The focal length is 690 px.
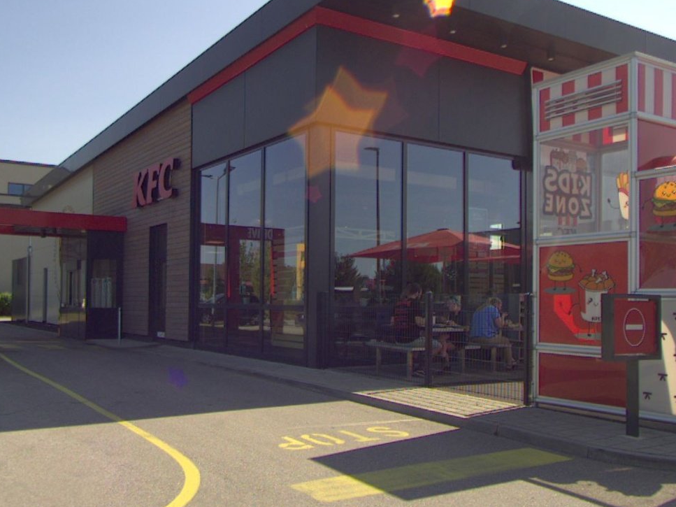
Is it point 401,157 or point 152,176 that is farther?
point 152,176

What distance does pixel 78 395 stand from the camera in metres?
8.40

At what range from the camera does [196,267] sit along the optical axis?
16.1 m

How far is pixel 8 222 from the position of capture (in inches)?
800

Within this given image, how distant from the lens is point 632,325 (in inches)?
281

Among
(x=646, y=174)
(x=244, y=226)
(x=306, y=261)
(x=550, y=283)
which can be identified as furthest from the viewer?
(x=244, y=226)

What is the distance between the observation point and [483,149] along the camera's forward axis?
577 inches

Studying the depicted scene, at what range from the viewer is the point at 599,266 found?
313 inches

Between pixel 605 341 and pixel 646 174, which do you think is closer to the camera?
pixel 605 341

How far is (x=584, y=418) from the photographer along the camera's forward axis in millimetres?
7409

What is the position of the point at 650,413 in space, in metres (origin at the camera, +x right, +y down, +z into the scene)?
(3.11, 1.57, 7.41)

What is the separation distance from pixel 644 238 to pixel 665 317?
933mm

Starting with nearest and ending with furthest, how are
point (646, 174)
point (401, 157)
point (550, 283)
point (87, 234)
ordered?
point (646, 174) < point (550, 283) < point (401, 157) < point (87, 234)

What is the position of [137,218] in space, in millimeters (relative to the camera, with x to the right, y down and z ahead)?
(-5547, -946, 18492)

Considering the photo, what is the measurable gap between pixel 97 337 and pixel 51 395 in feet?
32.1

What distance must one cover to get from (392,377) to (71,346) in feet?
26.0

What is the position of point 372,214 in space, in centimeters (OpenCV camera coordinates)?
(102, -115, 2167)

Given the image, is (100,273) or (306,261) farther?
(100,273)

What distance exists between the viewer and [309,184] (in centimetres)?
1214

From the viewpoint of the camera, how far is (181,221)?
634 inches

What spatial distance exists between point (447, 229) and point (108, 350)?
9.10 meters

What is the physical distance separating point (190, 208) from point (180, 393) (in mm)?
7863

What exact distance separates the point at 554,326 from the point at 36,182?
42.7 m
